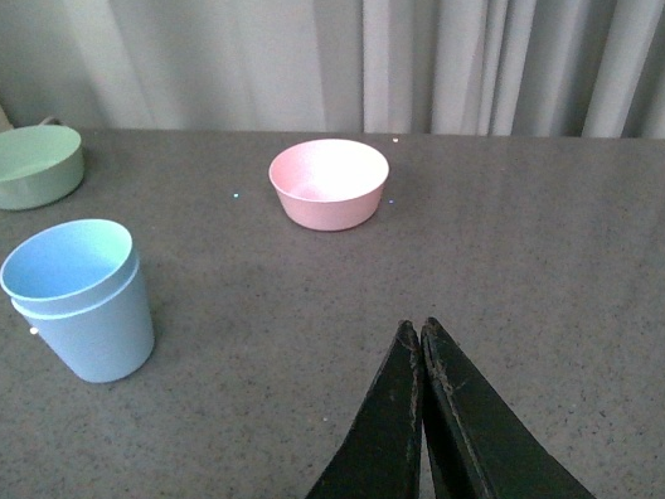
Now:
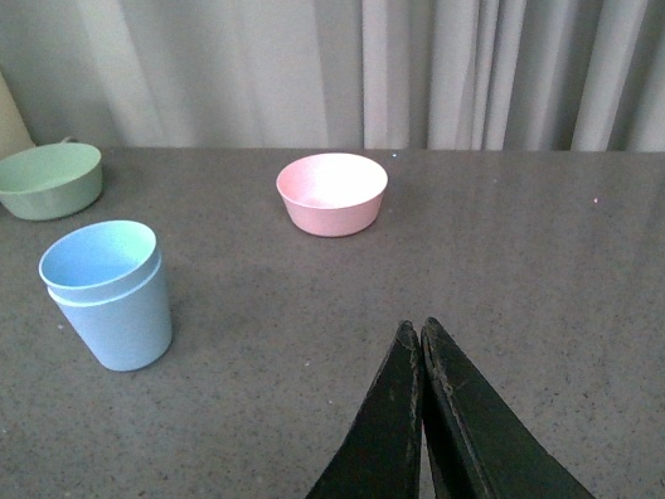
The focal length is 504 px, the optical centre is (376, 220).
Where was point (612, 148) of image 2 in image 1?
[628, 133]
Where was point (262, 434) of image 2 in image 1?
[250, 456]
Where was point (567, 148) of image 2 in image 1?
[579, 132]
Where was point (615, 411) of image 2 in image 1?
[634, 432]
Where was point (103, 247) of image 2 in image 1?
[75, 250]
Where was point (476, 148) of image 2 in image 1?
[483, 132]
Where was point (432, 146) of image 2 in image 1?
[436, 130]
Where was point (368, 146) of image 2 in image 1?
[368, 130]
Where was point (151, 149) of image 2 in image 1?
[138, 131]
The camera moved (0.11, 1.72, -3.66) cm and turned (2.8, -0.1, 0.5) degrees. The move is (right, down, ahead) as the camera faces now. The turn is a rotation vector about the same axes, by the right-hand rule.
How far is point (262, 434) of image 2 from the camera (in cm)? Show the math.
In image 1: (250, 456)
Lens distortion: small
Corrected for the turn = (250, 456) rotated by (-2.8, 0.1, -0.5) degrees = (250, 488)
Shift in y = 488 - 434 = 54 px
Pixels from centre = 488 - 220 = 268 px
Depth = (focal length * move down - pixels from centre * move ahead) / shift = (504 * 1.72 - 268 * (-3.66)) / 54 = (866.88 - (-980.88)) / 54 = 1847.76 / 54 = 34.2 cm
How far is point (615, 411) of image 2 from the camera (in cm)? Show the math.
In image 1: (634, 432)
Lens distortion: small
Corrected for the turn = (634, 432) rotated by (-2.8, 0.1, -0.5) degrees = (643, 459)
Shift in y = 459 - 411 = 48 px
Pixels from centre = 459 - 220 = 239 px
Depth = (focal length * move down - pixels from centre * move ahead) / shift = (504 * 1.72 - 239 * (-3.66)) / 48 = (866.88 - (-874.74)) / 48 = 1741.62 / 48 = 36.3 cm
